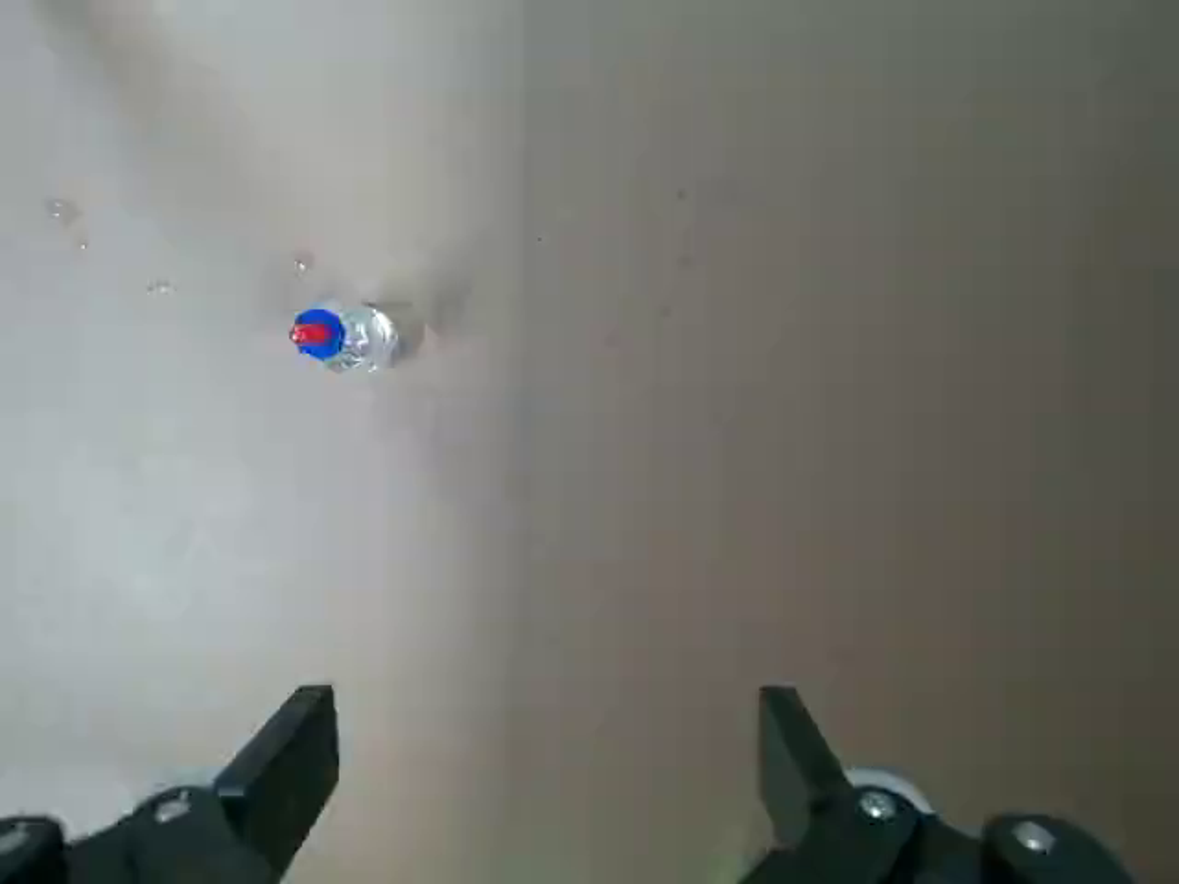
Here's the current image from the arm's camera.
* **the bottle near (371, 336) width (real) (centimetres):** 5
